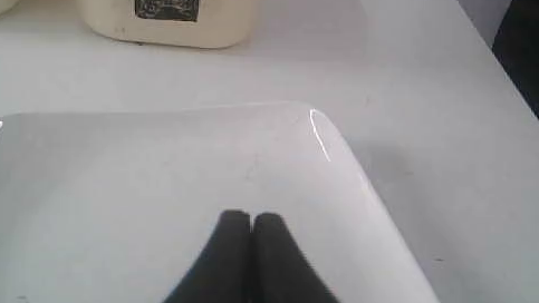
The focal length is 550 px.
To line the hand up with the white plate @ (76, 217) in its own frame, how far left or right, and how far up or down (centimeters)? left: 10.2, down: 10.7
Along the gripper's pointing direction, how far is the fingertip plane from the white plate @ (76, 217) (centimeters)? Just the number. 18.6
